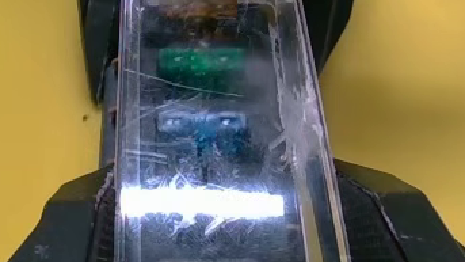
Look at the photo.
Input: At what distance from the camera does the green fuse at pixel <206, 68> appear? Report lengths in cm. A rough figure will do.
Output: 11
